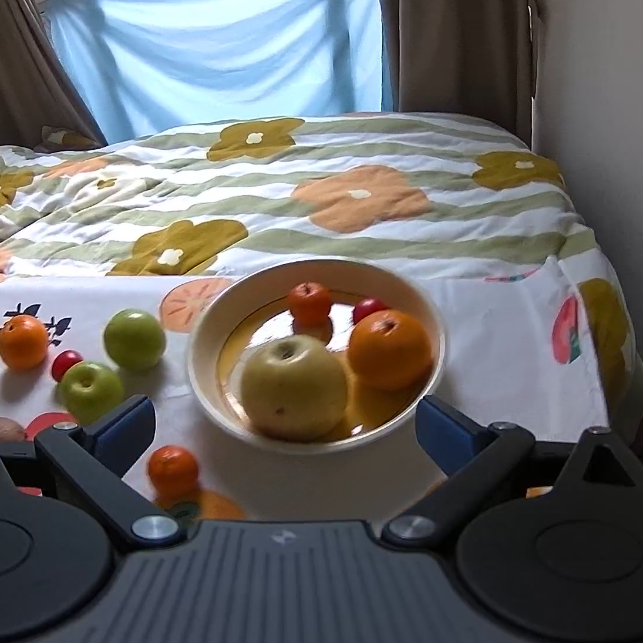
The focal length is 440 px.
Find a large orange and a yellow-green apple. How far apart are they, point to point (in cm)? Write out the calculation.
Large orange: at (389, 350), depth ≈ 28.9 cm
Yellow-green apple: at (293, 385), depth ≈ 26.2 cm
Offset in the image plane ≈ 6.8 cm
Depth offset = 28.9 - 26.2 = 2.7 cm
Distance = √(offset in the image plane² + depth offset²) = √(6.8² + 2.7²) = 7.3 cm
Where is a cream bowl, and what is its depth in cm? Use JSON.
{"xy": [212, 323], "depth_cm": 36.8}
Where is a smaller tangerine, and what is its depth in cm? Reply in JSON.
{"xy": [309, 300], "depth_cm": 36.5}
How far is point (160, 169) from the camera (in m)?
1.190
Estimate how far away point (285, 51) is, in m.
1.441
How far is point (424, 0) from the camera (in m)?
1.091
